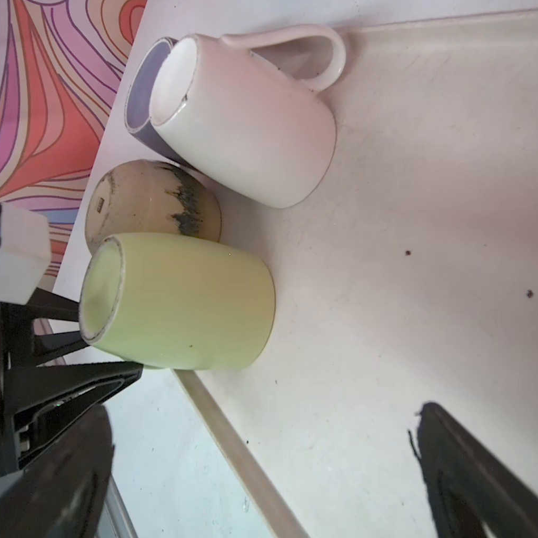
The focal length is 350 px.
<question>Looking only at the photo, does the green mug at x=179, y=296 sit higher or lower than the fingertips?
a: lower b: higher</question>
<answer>b</answer>
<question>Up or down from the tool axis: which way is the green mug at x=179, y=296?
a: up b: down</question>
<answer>b</answer>
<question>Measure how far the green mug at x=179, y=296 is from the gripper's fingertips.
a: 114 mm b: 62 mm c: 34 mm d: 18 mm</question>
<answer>a</answer>
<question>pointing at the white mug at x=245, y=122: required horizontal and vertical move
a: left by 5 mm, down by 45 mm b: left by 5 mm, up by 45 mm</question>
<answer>b</answer>
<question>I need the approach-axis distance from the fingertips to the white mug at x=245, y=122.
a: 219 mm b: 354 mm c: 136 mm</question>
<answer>c</answer>
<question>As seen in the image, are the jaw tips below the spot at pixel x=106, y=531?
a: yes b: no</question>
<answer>b</answer>
